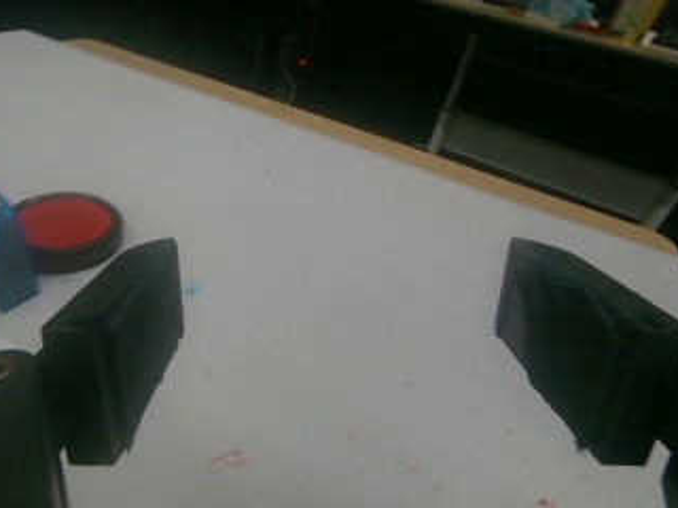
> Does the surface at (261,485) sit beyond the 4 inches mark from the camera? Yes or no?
yes
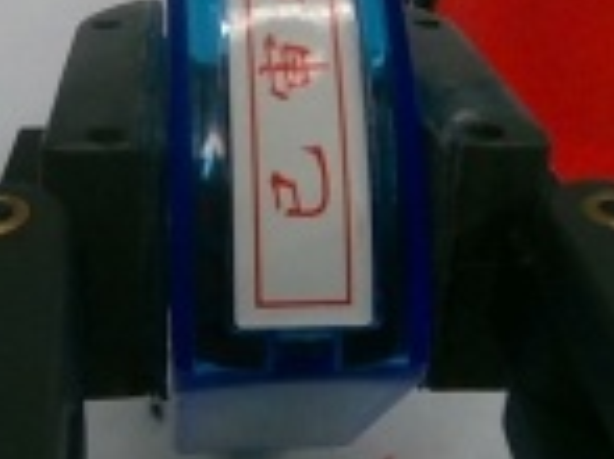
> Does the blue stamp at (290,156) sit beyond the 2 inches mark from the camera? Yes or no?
yes
